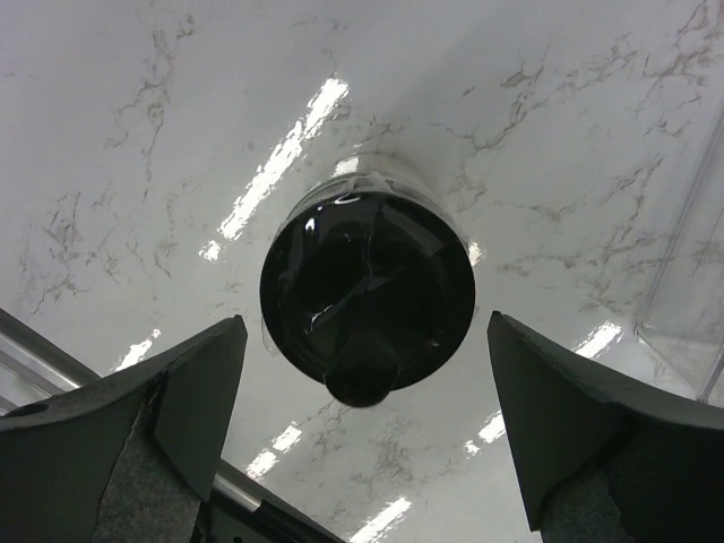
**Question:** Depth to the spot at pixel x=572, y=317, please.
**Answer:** Roughly 24 cm from the viewpoint.

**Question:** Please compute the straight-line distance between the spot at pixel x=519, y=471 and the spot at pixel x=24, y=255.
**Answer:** Around 27 cm, point to point.

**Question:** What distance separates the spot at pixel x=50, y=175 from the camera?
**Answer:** It's about 22 cm away.

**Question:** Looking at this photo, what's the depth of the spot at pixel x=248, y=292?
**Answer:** It's roughly 24 cm from the lens.

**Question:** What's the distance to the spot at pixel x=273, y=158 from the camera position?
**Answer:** Roughly 22 cm.

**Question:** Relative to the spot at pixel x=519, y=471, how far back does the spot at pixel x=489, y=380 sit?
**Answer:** The spot at pixel x=489, y=380 is farther by 14 cm.

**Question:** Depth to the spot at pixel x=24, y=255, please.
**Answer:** About 24 cm.

